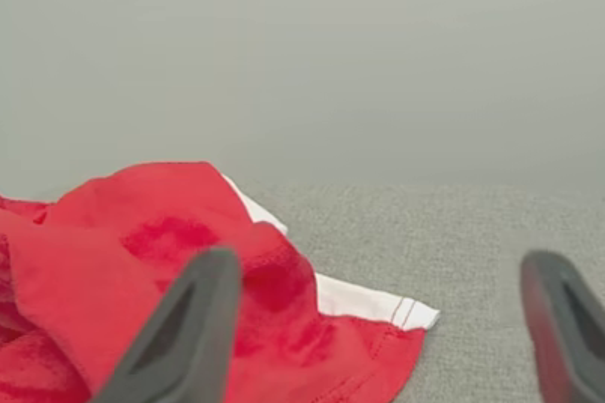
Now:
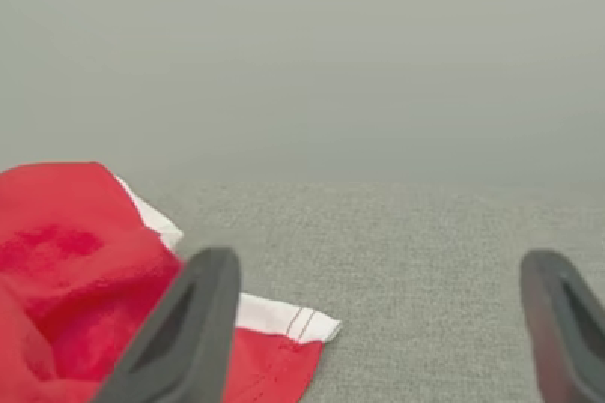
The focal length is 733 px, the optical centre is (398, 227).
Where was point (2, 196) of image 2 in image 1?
[122, 191]
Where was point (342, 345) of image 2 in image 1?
[440, 332]
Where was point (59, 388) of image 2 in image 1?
hidden
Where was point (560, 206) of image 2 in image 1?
out of view
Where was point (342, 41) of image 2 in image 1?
[412, 47]
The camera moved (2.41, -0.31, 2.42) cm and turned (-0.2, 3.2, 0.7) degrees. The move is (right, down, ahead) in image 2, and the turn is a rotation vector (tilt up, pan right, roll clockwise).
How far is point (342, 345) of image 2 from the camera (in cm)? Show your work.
In image 1: (440, 332)
Lens distortion: small
Without the rotation = (440, 332) rotated by (0.2, -3.2, -0.7) degrees = (400, 329)
Shift in x = 400 - 342 = 58 px
Pixels from centre = 400 - 398 = 2 px
Depth = (focal length · move right - pixels from centre · move ahead) / shift = (733 · 2.41 - 2 · 2.42) / 58 = (1766.53 - 4.84) / 58 = 1761.69 / 58 = 30.4 cm
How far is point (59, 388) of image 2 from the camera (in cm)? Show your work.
In image 1: hidden, so can't triangulate
Depth ≈ 22.9 cm
